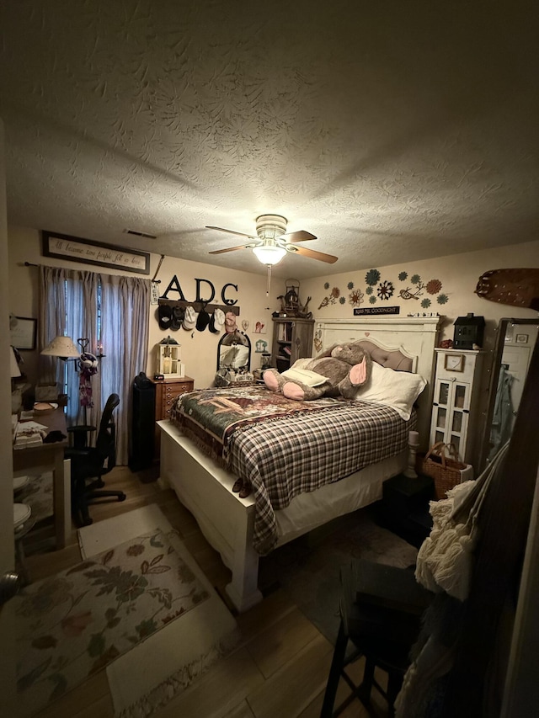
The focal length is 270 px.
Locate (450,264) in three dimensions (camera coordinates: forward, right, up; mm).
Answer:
(2797, 1905, 990)

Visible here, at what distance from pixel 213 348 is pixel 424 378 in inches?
109

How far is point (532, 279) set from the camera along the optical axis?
230 cm

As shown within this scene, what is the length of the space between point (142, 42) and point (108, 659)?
2588 mm

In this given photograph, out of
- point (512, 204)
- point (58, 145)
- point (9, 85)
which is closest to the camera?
point (9, 85)

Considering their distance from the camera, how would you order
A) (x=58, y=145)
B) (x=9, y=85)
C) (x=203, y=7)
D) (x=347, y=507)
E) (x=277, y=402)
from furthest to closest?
(x=277, y=402) → (x=347, y=507) → (x=58, y=145) → (x=9, y=85) → (x=203, y=7)

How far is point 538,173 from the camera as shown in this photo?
1355 mm

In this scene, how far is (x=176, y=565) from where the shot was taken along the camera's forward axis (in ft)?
6.19

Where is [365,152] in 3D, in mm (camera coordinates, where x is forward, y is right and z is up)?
(1283, 464, 994)

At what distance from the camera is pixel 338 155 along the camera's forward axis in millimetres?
1309

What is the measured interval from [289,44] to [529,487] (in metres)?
1.35

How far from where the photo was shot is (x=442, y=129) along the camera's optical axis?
3.63 ft

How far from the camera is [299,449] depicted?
183cm

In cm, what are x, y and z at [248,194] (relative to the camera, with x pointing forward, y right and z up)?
(173, -14, 107)

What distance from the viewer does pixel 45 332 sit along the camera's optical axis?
8.84 ft

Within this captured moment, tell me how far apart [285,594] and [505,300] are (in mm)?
2994

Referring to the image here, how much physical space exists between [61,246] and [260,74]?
2.79 m

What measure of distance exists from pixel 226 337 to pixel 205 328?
35 cm

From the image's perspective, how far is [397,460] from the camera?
2.67 m

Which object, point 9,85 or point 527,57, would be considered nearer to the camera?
point 527,57

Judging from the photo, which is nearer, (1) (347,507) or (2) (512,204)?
(2) (512,204)

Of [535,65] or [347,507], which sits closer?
[535,65]

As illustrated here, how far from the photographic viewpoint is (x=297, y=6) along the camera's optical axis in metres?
0.72
